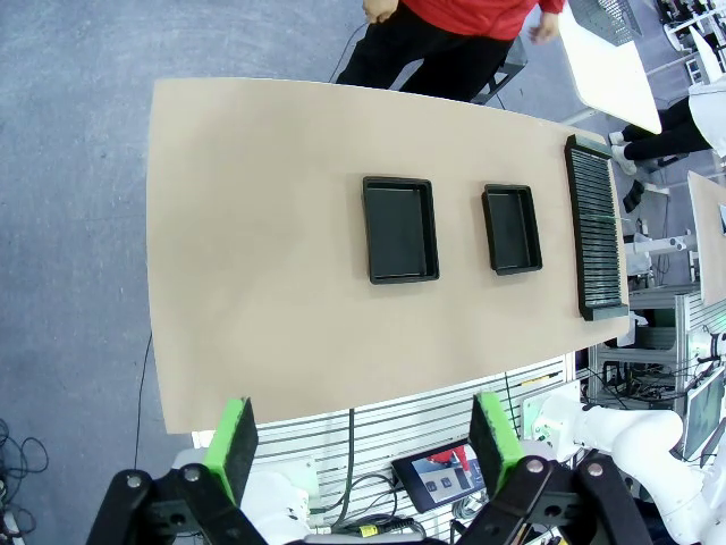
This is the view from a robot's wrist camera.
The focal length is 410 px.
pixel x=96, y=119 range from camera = 126.5 cm
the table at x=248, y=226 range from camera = 64.4 cm
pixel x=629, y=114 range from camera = 113.6 cm
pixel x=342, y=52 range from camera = 168.8 cm
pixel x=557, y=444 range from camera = 96.9 cm
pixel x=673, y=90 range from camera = 316.5 cm
